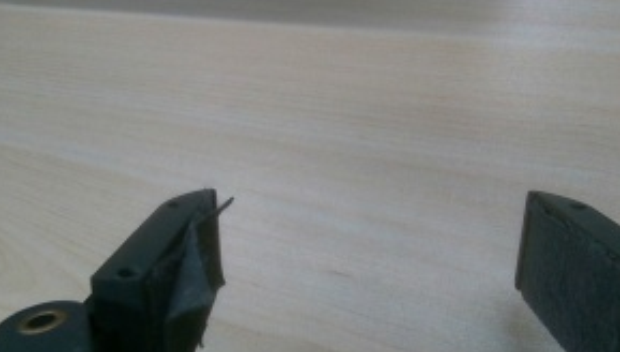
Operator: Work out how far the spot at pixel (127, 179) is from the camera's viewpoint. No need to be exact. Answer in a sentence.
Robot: The distance between the lens and the spot at pixel (127, 179) is 0.18 meters.
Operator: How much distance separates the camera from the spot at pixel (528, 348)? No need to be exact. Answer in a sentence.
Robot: The distance from the camera to the spot at pixel (528, 348) comes out to 0.12 meters.
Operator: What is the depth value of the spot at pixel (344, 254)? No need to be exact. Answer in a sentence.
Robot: Measured from the camera, the spot at pixel (344, 254) is 0.14 meters away.
